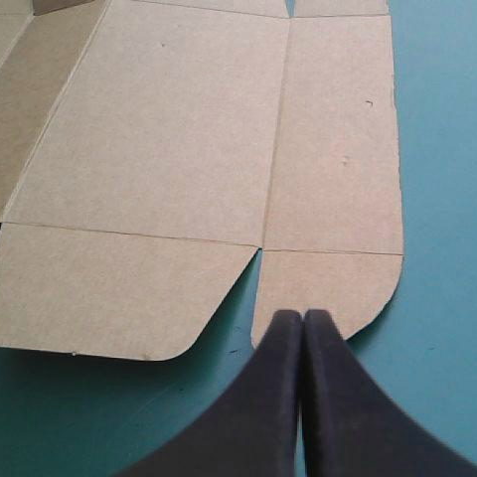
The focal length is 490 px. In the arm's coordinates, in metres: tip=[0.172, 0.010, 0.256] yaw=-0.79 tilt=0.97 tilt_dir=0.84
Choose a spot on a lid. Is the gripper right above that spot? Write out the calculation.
Lid: pixel (193, 129)
Where the gripper would land: (321, 463)
Gap right in the image: about -0.104 m
Gap up in the image: about 0.253 m
Image right, in the arm's axes = (cos(yaw), sin(yaw)) = (cos(-0.79), sin(-0.79)) = (0.704, -0.710)
Image up, in the arm's axes = (-sin(yaw), cos(yaw)) = (0.710, 0.704)
Move = gap right * image right + gap up * image up = -0.104 * (0.704, -0.710) + 0.253 * (0.710, 0.704) = (0.106, 0.252) m
Goal = tip + move = (0.172, 0.010) + (0.106, 0.252) = (0.278, 0.262) m
Length of the move = sqrt(0.106^2 + 0.252^2) = 0.273 m
Lined up (within 0.02 m)? 0.273 >= 0.02, so no
